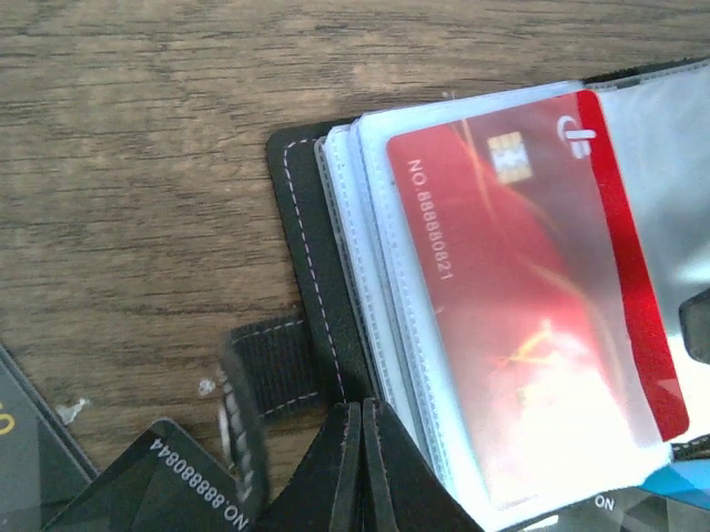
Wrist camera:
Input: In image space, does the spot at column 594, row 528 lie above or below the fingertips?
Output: below
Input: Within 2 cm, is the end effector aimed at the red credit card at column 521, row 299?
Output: no
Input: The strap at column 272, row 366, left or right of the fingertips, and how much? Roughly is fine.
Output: 2 cm left
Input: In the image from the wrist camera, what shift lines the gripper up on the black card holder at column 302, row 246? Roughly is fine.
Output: 1 cm left and 4 cm up
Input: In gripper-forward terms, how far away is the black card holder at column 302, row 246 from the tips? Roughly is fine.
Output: around 2 cm
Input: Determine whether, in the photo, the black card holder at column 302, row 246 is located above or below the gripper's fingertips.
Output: above
